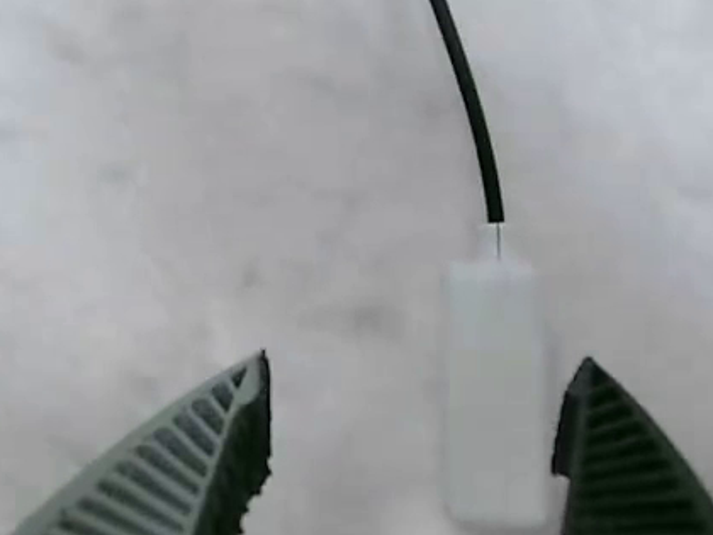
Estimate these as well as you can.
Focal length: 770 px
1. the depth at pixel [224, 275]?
It's roughly 16.3 cm from the lens.
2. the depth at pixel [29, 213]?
It's roughly 16.2 cm from the lens.
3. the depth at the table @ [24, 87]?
It's roughly 15.5 cm from the lens.
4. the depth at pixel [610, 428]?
It's roughly 11.0 cm from the lens.
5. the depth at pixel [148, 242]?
It's roughly 16.2 cm from the lens.
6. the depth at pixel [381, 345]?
It's roughly 16.5 cm from the lens.
